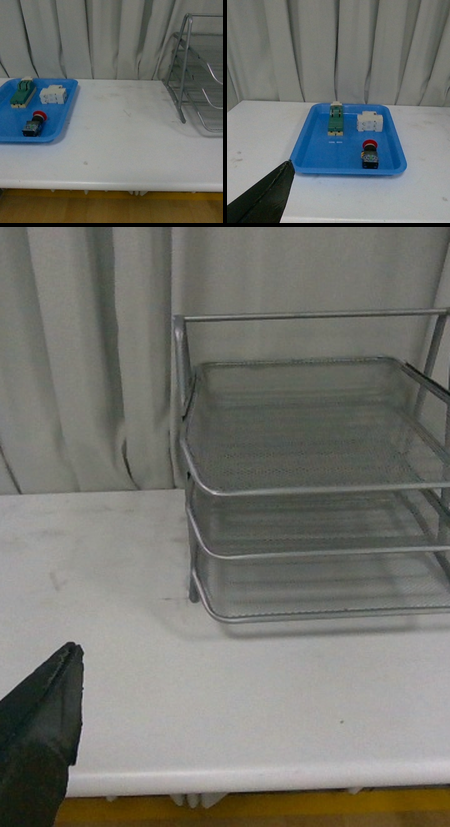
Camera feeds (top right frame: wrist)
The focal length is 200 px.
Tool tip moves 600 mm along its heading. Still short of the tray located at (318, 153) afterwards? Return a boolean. False
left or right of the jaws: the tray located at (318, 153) Left.
